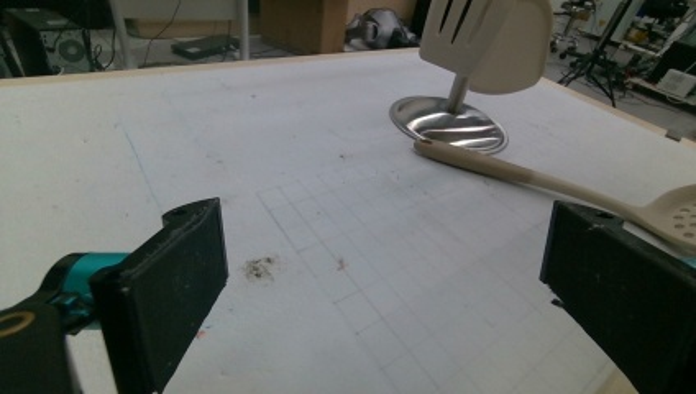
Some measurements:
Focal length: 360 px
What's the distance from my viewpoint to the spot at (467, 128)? From the viewpoint of this photo, the spot at (467, 128) is 42.7 cm away.
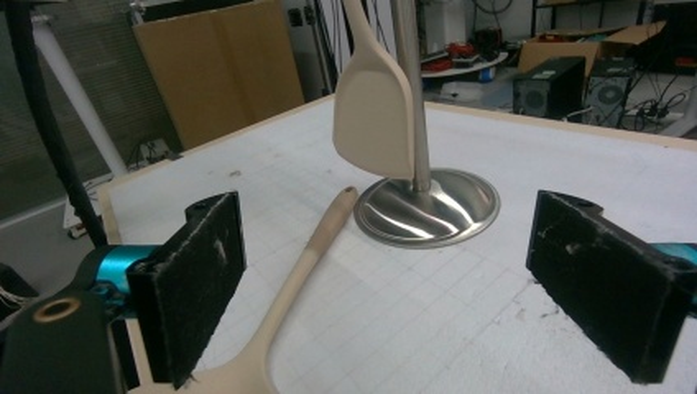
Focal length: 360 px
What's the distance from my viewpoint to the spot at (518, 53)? From the viewpoint of this photo, the spot at (518, 53) is 290.3 cm away.
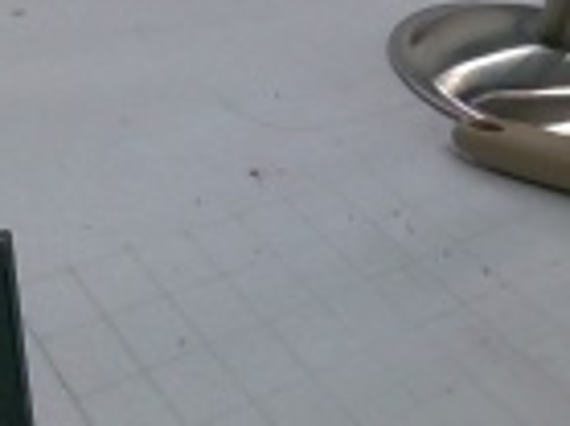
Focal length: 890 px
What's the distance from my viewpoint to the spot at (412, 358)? From the viewpoint of this photo, the spot at (412, 358) is 25.5 cm away.
